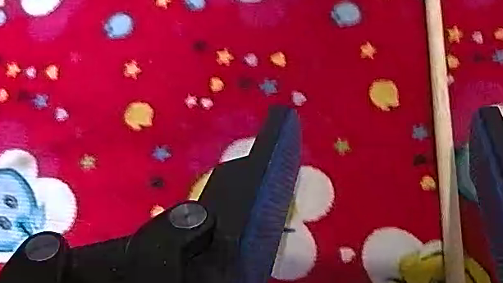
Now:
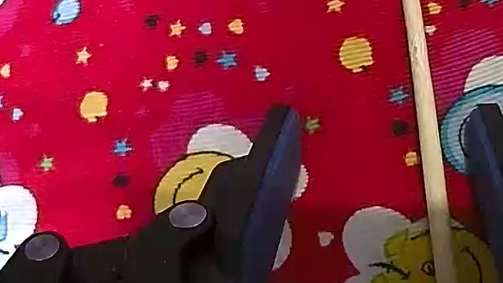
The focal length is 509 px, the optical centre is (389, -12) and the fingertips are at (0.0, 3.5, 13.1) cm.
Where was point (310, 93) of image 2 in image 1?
[341, 123]
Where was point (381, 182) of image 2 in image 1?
[399, 207]
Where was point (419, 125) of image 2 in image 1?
[438, 159]
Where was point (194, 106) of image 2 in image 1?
[235, 125]
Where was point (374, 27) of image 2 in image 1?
[401, 73]
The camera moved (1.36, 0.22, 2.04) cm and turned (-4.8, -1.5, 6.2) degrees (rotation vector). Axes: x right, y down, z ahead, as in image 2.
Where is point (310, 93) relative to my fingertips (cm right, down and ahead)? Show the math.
In image 1: (341, 123)
Lens distortion: small
Corrected for the turn = (341, 123) rotated by (4.8, 1.5, -6.2) degrees = (367, 82)
Shift in x = 367 − 310 = 57 px
Pixels from centre = 367 − 389 = -22 px
Depth = (focal length × move right − pixels from centre × move ahead) / shift = (509 × 1.36 − (-22) × 2.04) / 57 = (692.24 − (-44.88)) / 57 = 737.12 / 57 = 12.9 cm
Right of the camera = (x − centre x) × depth / focal length = (310 − 389) × 12.9 / 509 = -2.0 cm
Down from the camera = (y − centre y) × depth / focal length = (93 − (-12)) × 12.9 / 509 = 2.7 cm
From the fingertips = (right, down, depth) − fingertips = (-2.0, 2.7, 12.9) − (0.0, 3.5, 13.1) = (-2.0, -0.8, -0.2) cm
Between the fingers? maybe
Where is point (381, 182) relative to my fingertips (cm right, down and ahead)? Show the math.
In image 1: (399, 207)
Lens distortion: significant, but it mostly cancels in the depth
Corrected for the turn = (399, 207) rotated by (4.8, 1.5, -6.2) degrees = (432, 155)
Shift in x = 432 − 381 = 51 px
Pixels from centre = 432 − 389 = 43 px
Depth = (focal length × move right − pixels from centre × move ahead) / shift = (509 × 1.36 − 43 × 2.04) / 51 = (692.24 − 87.72) / 51 = 604.52 / 51 = 11.9 cm
Right of the camera ≈ -0.2 cm
Down from the camera ≈ 4.7 cm
From the fingertips = (right, down, depth) − fingertips = (-0.2, 4.7, 11.9) − (0.0, 3.5, 13.1) = (-0.2, 1.2, -1.2) cm
Between the fingers? yes
